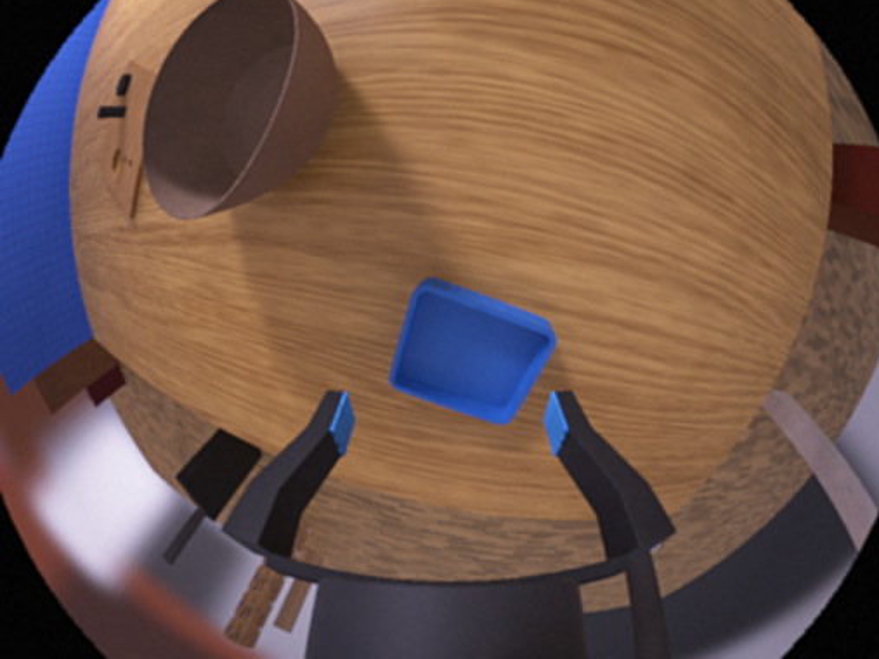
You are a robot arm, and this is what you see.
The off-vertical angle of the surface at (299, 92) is 3°.
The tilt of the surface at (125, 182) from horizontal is 1°.
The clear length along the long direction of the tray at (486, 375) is 86 millimetres.
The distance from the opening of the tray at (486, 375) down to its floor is 14 millimetres.
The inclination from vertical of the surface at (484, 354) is 90°.
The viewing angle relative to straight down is 27°.
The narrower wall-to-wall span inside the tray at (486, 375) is 74 millimetres.
